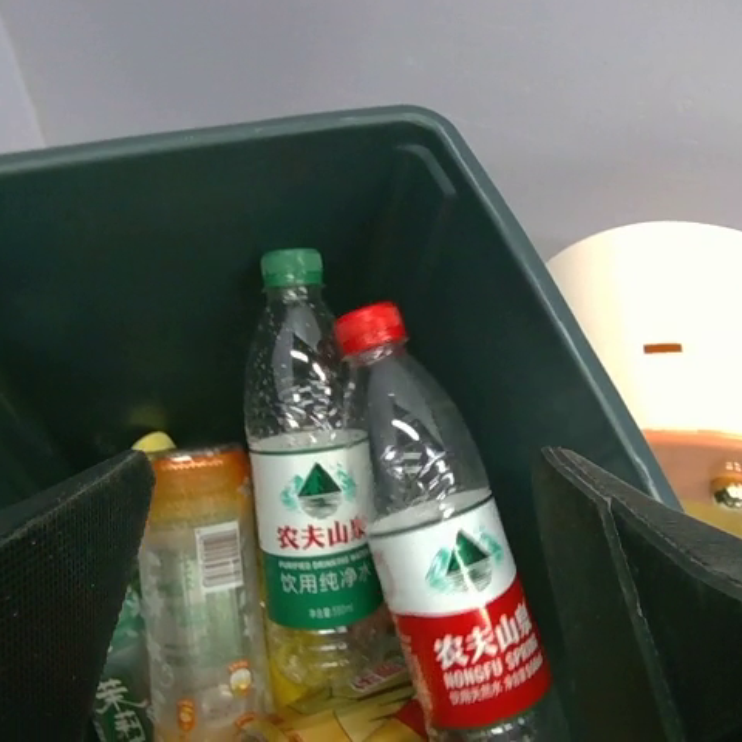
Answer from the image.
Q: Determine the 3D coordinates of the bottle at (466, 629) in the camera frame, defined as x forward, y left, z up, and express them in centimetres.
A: (29.1, -4.0, -10.9)
